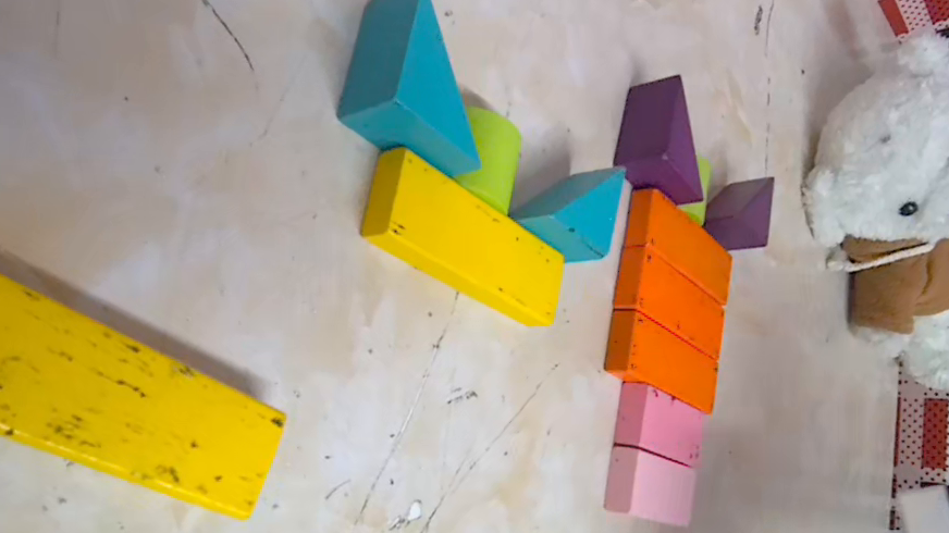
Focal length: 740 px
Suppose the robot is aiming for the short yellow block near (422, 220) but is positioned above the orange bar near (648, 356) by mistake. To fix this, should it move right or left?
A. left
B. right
A. left
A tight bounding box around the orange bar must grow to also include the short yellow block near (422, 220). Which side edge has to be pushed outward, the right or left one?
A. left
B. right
A. left
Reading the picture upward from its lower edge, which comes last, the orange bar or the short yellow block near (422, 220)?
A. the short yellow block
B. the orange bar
A. the short yellow block
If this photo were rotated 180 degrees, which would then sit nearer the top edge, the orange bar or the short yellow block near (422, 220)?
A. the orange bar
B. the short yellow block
A. the orange bar
